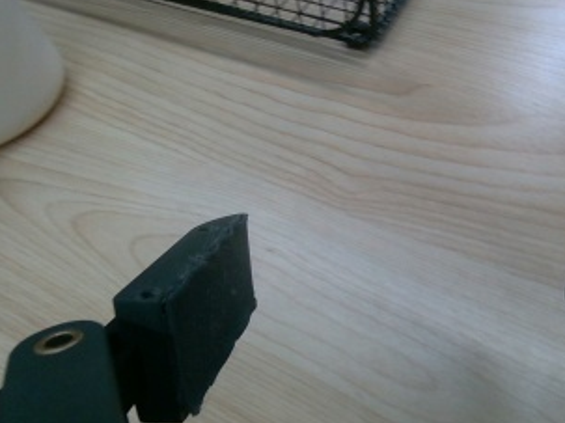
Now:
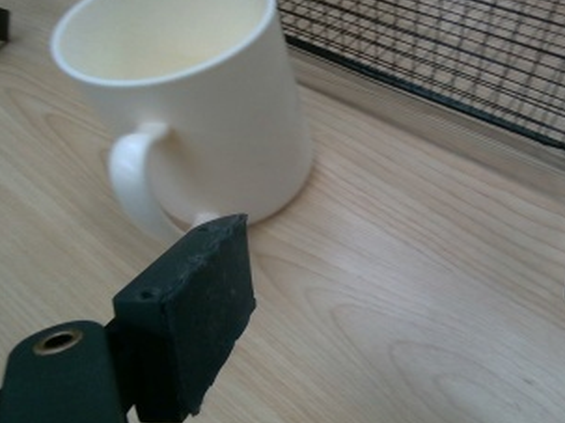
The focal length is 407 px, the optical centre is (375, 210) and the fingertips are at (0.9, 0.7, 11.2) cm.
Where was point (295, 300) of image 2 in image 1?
[33, 217]
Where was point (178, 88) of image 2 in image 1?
out of view
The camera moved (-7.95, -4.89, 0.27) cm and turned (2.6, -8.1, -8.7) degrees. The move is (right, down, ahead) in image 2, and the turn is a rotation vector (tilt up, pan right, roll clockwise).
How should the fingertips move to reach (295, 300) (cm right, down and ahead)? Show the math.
Same point in image 1: (33, 217)
Lens distortion: small
Corrected for the turn = (33, 217) rotated by (-2.6, 8.1, 8.7) degrees = (123, 191)
Disparity in x = 123 - 295 = -172 px
Pixels from centre = 123 - 375 = -252 px
Depth = (focal length * move right - pixels from centre * move ahead) / disparity = (407 * (-7.95) - (-252) * 0.27) / (-172) = (-3235.65 - (-68.04)) / (-172) = -3167.61 / (-172) = 18.4 cm
Right of the camera = (x - centre x) * depth / focal length = (295 - 375) * 18.4 / 407 = -3.6 cm
Down from the camera = (y - centre y) * depth / focal length = (300 - 210) * 18.4 / 407 = 4.1 cm
From the fingertips = (right, down, depth) - fingertips = (-3.6, 4.1, 18.4) - (0.9, 0.7, 11.2) = (-4.5, 3.4, 7.2) cm
Would closing now pinch that exact spot? no
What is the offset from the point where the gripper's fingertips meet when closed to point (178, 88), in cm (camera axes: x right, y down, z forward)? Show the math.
Same point in image 1: out of view, so can't triangulate
Estimated depth: about 13.1 cm
Right of the camera = (x - centre x) * depth / focal length = (178 - 375) * 13.1 / 407 = -6.3 cm
Down from the camera = (y - centre y) * depth / focal length = (88 - 210) * 13.1 / 407 = -3.9 cm
From the fingertips = (right, down, depth) - fingertips = (-6.3, -3.9, 13.1) - (0.9, 0.7, 11.2) = (-7.2, -4.6, 1.9) cm
Would closing now pinch that exact spot? no
